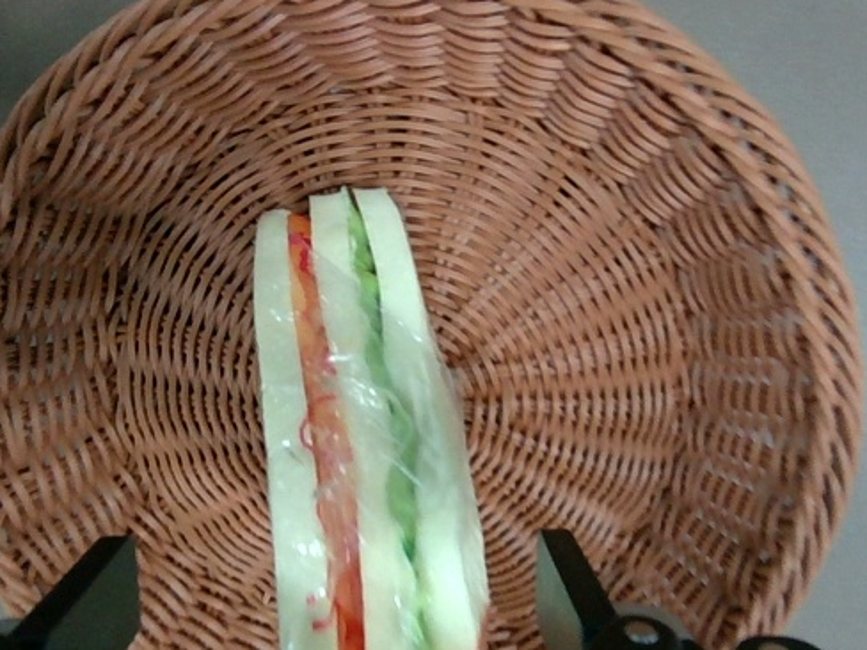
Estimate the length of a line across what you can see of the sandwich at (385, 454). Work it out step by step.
True span ~ 5.2 cm
Endpoints: (267, 464), (464, 448)
Span in the image = sqrt((464 - 267)**2 + (464 - 448)**2) = 198 px
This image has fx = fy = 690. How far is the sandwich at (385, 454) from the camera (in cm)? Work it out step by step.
Distance from the camera = focal length * true span / span in the image = 690 * 5.2 / 198 = 18.1 cm
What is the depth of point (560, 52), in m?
0.202
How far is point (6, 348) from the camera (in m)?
0.225
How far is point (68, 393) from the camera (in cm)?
24.7
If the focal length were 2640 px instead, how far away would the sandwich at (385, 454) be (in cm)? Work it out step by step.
Distance from the camera = focal length * true span / span in the image = 2640 * 5.2 / 198 = 69.3 cm
